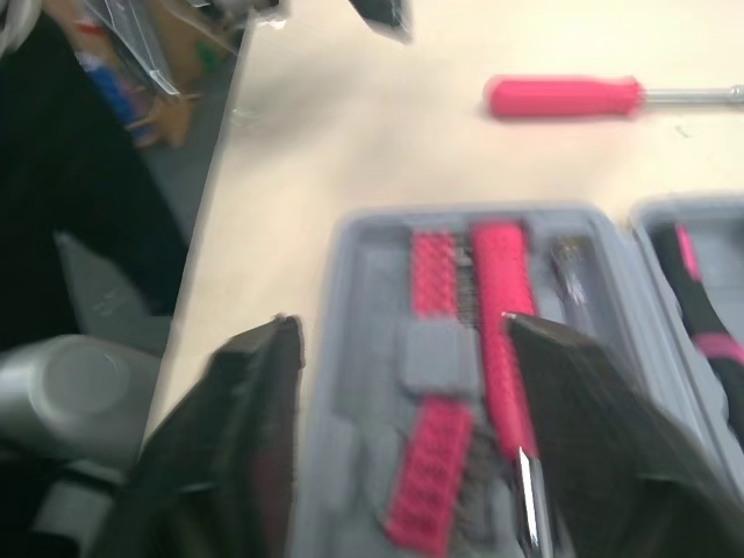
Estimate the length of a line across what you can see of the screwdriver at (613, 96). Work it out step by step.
True size ≈ 1.9 cm
Endpoints: (613, 80), (613, 115)
Size in pixels = 115 - 80 = 35 px
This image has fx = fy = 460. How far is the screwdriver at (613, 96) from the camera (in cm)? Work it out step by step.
Depth = focal length × true size / size in pixels = 460 × 1.9 / 35 = 25.0 cm
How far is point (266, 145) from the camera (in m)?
0.292
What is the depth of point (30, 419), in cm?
28.8
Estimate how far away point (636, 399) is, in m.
0.065
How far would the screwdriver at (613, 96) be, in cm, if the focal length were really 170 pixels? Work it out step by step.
Depth = focal length × true size / size in pixels = 170 × 1.9 / 35 = 9.2 cm
